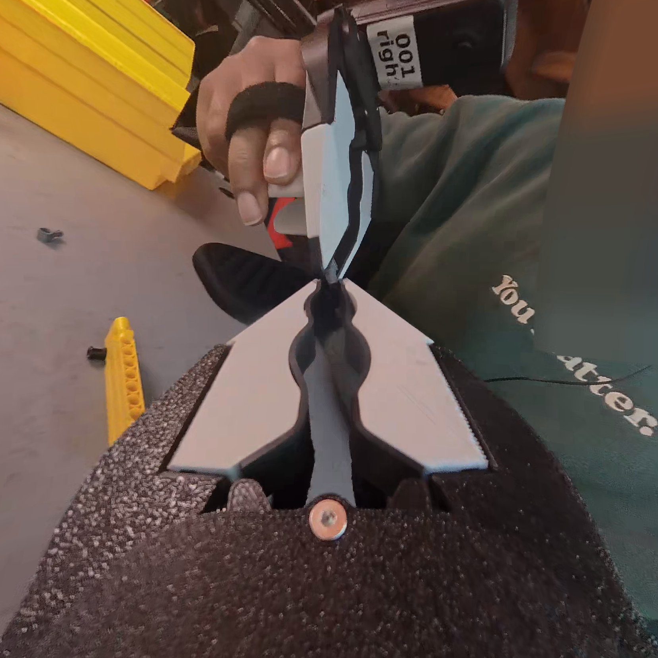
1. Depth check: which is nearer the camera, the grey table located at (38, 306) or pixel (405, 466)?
It's pixel (405, 466).
